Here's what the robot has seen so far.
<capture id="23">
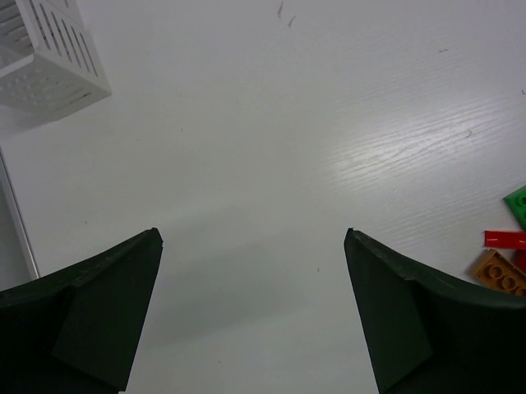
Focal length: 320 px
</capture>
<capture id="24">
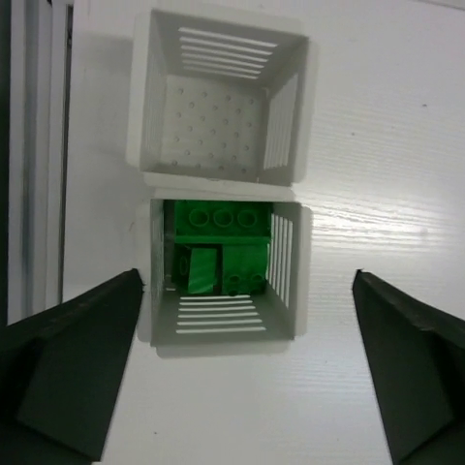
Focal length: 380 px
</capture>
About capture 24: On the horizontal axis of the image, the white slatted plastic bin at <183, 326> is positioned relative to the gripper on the left.
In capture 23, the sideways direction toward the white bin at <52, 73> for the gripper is left.
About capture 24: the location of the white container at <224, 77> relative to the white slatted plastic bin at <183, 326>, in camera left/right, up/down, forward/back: 18mm right, 160mm up and 49mm forward
